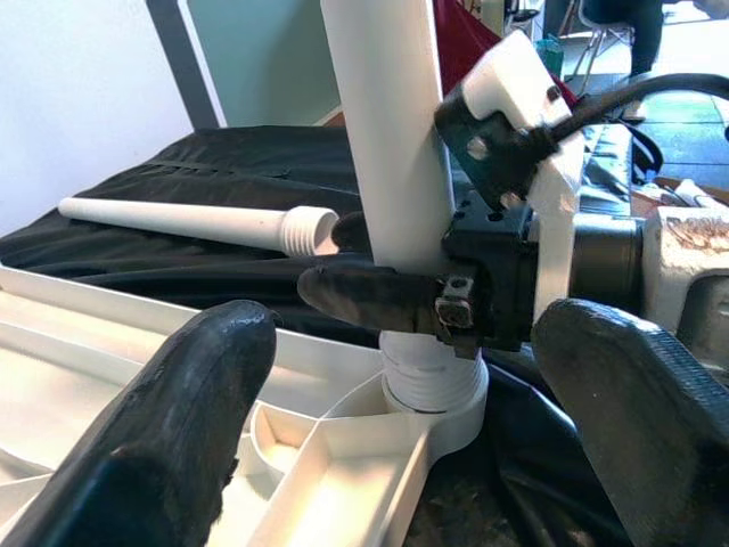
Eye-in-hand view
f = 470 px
> Compared with the point at [615, 358], is the corner socket at [460, 425] closer to the camera?
No
> How far away from the viewer does the point at [566, 154] sit? A rough figure will do.
150 mm
> Seen from the camera, which is farther off, the point at [277, 443] or the point at [222, 429]?
The point at [277, 443]
